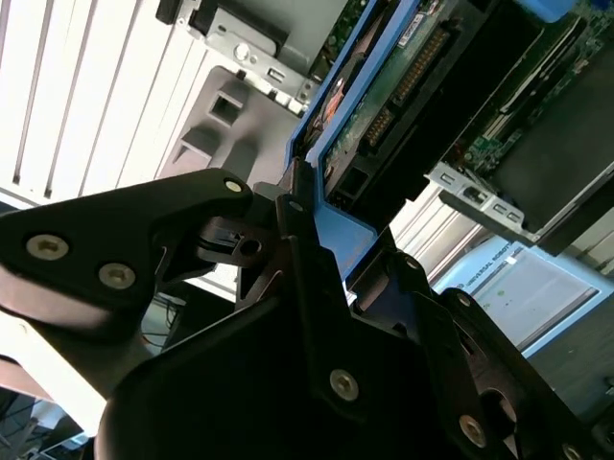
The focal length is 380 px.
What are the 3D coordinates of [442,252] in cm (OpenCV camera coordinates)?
(19.1, 3.6, 52.9)

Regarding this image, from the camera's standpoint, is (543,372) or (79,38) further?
(543,372)

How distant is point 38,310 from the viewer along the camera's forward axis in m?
0.065

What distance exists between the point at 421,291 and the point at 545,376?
2258mm

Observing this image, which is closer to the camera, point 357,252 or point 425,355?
point 425,355

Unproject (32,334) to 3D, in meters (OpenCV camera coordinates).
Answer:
(-0.048, 0.019, 0.065)

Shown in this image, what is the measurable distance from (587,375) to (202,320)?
192.2 centimetres

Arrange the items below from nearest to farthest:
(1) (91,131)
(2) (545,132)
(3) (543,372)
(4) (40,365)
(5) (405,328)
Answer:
(4) (40,365)
(5) (405,328)
(2) (545,132)
(1) (91,131)
(3) (543,372)

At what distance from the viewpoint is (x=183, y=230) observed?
0.097 m

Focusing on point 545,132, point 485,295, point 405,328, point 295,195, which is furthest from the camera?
point 485,295

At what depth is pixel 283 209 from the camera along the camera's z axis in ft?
0.376

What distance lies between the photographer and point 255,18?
0.244 m

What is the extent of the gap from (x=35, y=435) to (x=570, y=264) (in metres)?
2.615

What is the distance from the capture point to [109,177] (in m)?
0.484

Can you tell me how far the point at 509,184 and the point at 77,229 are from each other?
0.422 m

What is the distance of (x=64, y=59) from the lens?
1.346 ft

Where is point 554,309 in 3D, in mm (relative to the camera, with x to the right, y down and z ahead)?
(364, 121, 551)

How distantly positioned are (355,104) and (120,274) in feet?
0.367

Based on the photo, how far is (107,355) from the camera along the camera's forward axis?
67 millimetres

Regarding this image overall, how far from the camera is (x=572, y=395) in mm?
1989

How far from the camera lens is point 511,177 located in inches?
15.94

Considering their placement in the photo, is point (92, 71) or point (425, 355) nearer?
point (425, 355)
